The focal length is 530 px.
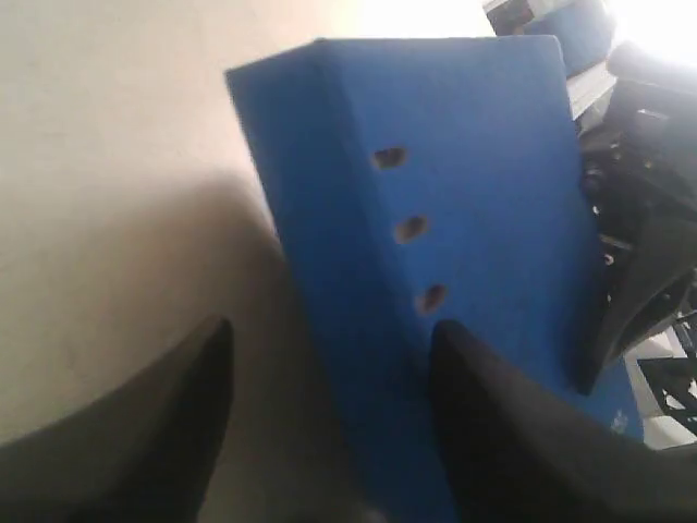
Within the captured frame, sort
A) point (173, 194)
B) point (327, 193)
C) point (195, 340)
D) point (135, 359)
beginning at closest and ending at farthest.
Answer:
point (195, 340)
point (327, 193)
point (135, 359)
point (173, 194)

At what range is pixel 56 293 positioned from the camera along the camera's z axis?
15.4 centimetres

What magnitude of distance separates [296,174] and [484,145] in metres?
0.07

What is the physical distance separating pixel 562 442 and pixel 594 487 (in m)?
0.01

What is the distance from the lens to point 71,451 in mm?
63

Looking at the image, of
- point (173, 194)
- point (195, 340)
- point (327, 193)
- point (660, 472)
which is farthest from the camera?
point (173, 194)

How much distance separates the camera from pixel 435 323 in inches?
5.18

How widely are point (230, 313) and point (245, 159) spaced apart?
8.7 cm

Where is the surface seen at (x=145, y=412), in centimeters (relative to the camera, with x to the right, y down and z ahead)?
(-2.8, 2.5, 7.6)

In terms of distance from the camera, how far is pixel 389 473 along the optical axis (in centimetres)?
13.8

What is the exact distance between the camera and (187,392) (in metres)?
0.09

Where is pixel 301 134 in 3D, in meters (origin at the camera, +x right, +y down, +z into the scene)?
(-0.010, -0.024, 0.123)

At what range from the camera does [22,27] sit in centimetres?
18.4

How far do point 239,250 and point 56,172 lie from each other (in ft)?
0.25

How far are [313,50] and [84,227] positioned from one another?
0.10 m

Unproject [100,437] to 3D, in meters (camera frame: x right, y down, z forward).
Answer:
(-0.031, 0.025, 0.068)

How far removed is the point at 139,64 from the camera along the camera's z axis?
227 millimetres

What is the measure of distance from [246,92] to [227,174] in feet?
0.39

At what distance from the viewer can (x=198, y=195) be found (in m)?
0.22

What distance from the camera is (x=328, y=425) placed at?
0.717 feet

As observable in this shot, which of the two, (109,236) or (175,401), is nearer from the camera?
(175,401)

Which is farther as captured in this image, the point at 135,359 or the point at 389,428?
the point at 135,359

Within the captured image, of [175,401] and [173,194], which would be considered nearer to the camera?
[175,401]
